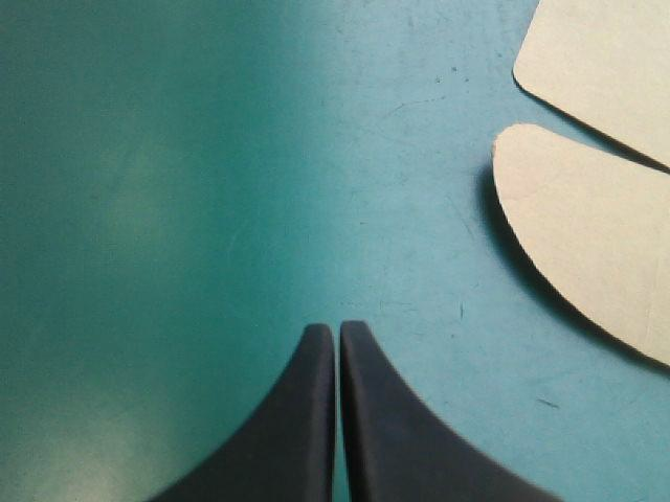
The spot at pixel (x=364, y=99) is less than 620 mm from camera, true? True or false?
True

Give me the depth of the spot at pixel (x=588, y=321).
About 237 mm

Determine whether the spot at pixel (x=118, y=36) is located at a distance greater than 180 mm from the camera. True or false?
True

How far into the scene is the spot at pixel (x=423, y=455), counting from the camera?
About 67 mm

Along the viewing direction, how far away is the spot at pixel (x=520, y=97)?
About 296 mm

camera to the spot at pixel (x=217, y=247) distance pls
About 255 mm

